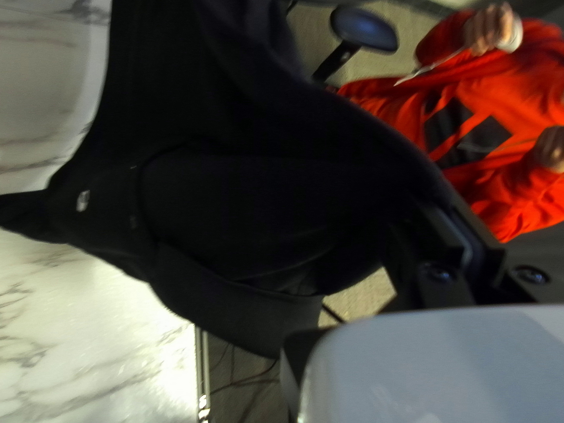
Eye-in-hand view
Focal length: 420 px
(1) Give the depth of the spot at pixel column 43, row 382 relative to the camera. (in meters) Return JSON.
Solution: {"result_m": 0.525}
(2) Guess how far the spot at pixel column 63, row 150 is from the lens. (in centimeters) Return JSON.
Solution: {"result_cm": 59.0}
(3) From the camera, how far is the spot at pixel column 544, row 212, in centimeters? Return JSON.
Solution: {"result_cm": 111.8}
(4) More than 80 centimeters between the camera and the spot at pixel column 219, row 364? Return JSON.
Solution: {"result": true}
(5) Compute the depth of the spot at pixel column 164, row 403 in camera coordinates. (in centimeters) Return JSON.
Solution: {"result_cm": 60.0}
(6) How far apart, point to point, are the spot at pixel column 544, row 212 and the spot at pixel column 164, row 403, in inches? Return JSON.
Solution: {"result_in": 40.1}
